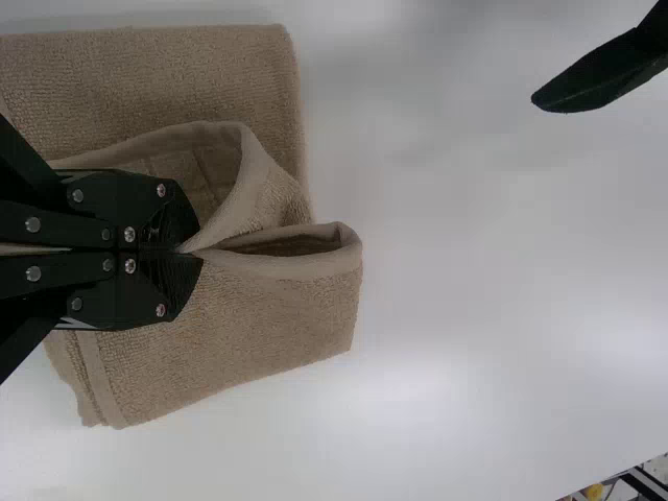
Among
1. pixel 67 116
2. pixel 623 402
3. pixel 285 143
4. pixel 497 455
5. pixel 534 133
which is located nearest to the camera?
pixel 67 116

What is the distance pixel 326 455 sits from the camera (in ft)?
1.213

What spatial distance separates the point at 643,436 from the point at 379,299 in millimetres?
502

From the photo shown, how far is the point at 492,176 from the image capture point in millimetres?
369

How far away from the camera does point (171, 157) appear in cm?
25.8

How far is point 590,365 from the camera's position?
1.607 ft

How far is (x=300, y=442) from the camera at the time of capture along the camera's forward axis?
0.356m

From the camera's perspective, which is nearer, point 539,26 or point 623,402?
point 539,26

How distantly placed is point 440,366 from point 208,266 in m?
0.256

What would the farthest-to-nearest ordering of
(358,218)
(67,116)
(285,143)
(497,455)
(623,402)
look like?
(623,402), (497,455), (358,218), (285,143), (67,116)

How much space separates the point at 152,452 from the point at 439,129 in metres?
0.338

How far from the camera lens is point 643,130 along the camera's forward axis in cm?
43.0

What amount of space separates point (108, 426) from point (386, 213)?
0.855 ft

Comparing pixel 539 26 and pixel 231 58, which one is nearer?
pixel 231 58

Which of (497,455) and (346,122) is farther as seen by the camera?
(497,455)

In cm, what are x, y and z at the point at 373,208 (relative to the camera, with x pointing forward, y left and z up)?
(33.1, -2.8, 3.2)

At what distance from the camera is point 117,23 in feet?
0.788

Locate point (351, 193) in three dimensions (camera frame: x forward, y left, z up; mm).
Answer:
(321, -10, 42)

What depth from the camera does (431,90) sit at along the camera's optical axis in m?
0.326

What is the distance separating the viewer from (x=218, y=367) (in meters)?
0.280

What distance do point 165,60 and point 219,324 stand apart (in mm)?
167

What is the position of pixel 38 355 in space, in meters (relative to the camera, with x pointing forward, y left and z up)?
(0.263, 0.194, -0.069)

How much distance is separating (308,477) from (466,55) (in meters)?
0.388
